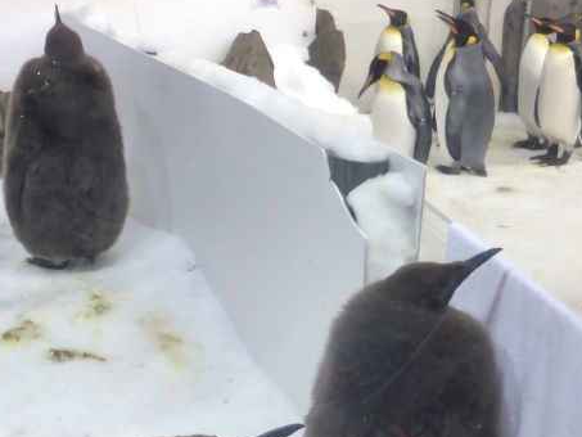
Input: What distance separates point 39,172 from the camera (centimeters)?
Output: 451.9 cm
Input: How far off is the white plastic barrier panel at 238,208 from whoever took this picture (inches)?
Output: 137.4 in
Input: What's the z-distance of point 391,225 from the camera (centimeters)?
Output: 253.4 cm
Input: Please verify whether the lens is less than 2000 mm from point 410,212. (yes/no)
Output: no
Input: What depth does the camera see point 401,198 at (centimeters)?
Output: 251.5 cm
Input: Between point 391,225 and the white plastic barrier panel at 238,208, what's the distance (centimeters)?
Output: 105.8 cm
